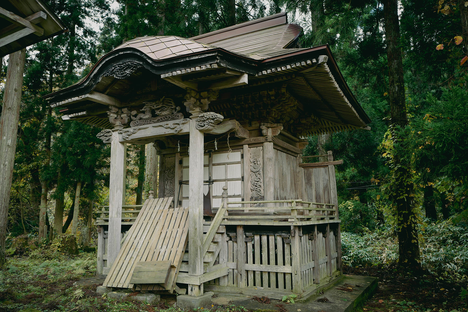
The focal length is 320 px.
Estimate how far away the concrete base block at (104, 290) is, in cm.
600.4
